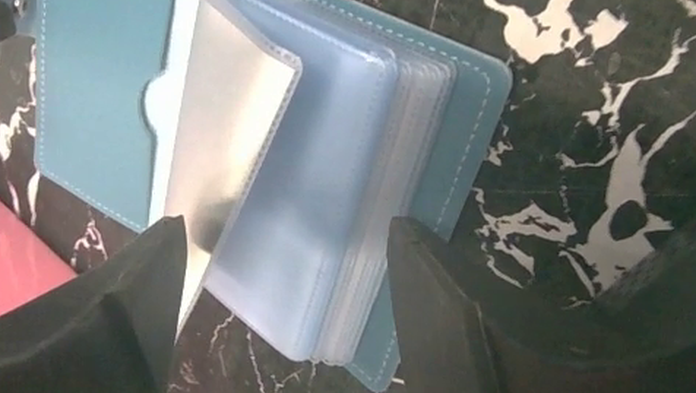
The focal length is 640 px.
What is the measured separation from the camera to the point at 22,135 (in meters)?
0.28

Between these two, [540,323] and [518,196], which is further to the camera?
[518,196]

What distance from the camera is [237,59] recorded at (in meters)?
0.14

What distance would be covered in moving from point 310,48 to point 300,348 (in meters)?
0.08

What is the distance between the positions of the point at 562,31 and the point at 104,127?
5.89 inches

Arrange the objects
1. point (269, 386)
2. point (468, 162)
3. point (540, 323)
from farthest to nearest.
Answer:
point (269, 386), point (468, 162), point (540, 323)

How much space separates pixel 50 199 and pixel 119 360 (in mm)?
219

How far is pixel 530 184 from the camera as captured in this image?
0.15 m

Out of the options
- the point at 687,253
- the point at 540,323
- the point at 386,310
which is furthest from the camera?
the point at 386,310

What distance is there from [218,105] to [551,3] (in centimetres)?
7.8

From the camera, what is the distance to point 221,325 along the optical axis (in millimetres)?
235

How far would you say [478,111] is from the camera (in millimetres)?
152

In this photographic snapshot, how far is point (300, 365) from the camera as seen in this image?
0.22 m

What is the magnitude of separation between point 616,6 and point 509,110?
3.2 cm

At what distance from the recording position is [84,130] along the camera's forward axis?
0.713 feet

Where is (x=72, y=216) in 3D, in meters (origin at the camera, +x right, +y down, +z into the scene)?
(-0.122, 0.009, 0.272)

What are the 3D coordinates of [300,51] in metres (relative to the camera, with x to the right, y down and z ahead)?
(-0.011, -0.033, 0.141)

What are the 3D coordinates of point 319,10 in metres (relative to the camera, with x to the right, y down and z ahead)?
(-0.007, -0.046, 0.153)

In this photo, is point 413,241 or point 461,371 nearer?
point 461,371

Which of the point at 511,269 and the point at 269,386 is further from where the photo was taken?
the point at 269,386

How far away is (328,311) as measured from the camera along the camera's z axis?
0.17 metres

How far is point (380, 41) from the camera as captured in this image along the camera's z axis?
0.14 m

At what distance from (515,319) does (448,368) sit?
1.3 cm
